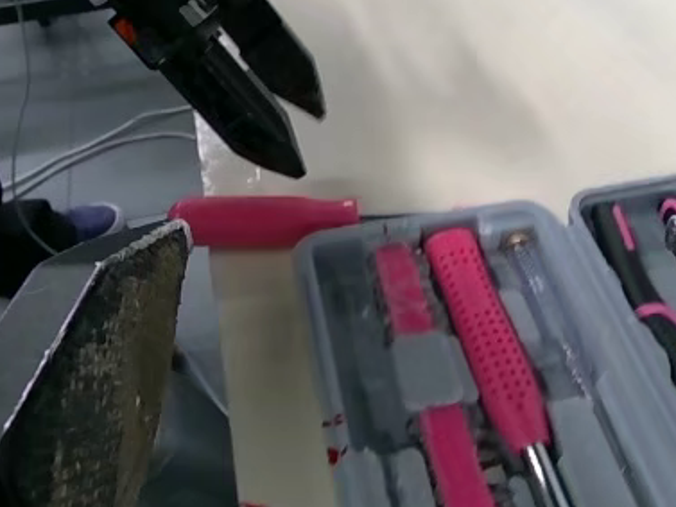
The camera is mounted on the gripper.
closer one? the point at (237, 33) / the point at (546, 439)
point at (546, 439)
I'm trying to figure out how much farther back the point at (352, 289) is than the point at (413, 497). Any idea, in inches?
2.4
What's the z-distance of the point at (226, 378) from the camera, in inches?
11.3
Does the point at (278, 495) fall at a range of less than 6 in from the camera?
no
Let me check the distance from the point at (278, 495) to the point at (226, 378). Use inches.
2.1
